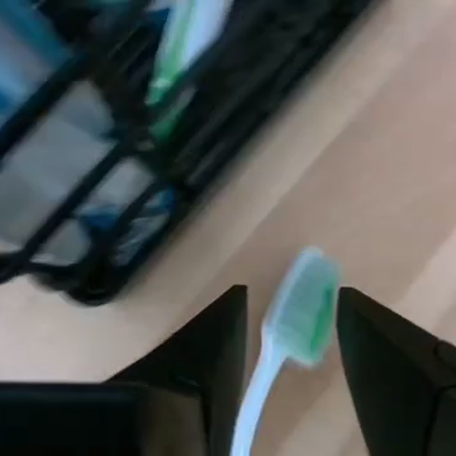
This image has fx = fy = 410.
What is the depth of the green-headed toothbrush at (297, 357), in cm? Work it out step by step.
Physical size ≈ 1.6 cm
Edge pixels: (260, 347), (318, 363)
Size in the image = √((318 − 260)² + (363 − 347)²) = 60 px
Depth = focal length × physical size / size in the image = 410 × 1.6 / 60 = 10.9 cm
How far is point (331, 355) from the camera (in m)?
0.12
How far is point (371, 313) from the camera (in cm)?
8.7
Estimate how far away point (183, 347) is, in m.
0.07
